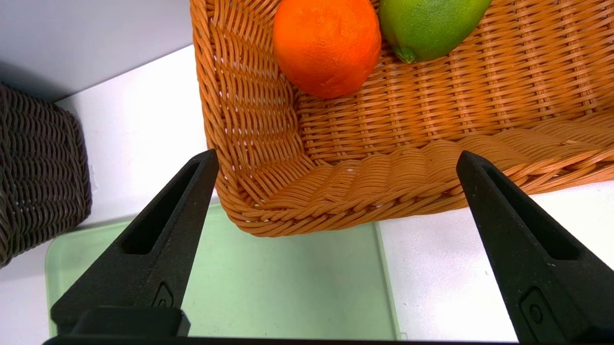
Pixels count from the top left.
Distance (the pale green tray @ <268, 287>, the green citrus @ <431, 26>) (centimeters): 23.5
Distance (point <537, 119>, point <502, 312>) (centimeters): 13.5
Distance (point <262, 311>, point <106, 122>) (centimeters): 27.3
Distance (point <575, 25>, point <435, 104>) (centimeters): 9.5
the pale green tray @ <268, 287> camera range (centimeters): 27.4
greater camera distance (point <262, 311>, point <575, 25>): point <262, 311>
